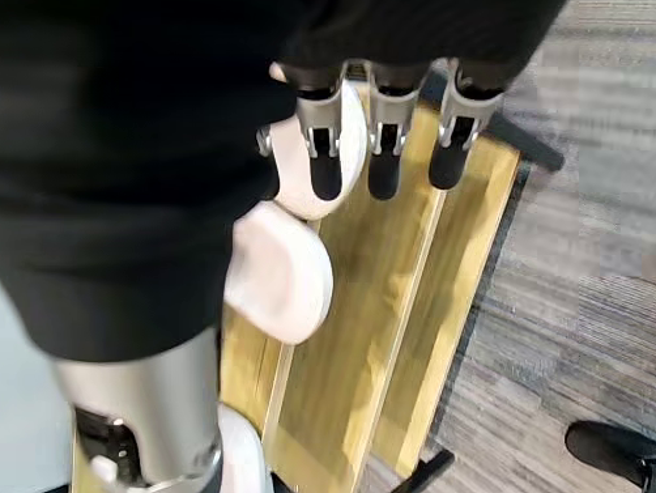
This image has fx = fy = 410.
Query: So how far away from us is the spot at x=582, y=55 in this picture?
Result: Approx. 57.1 centimetres
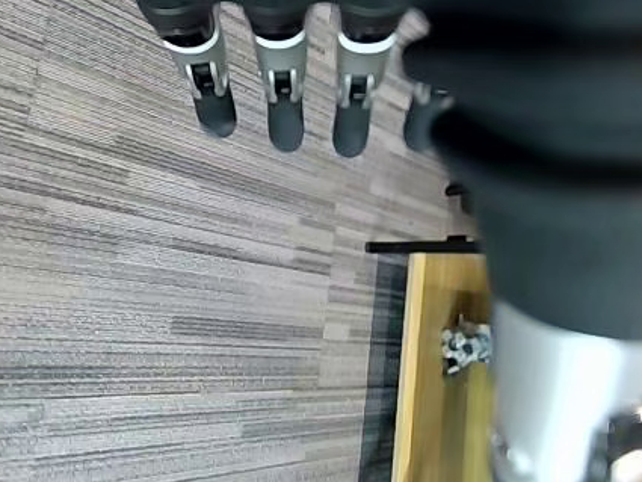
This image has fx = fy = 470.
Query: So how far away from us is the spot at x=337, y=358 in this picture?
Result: Approx. 85.3 centimetres
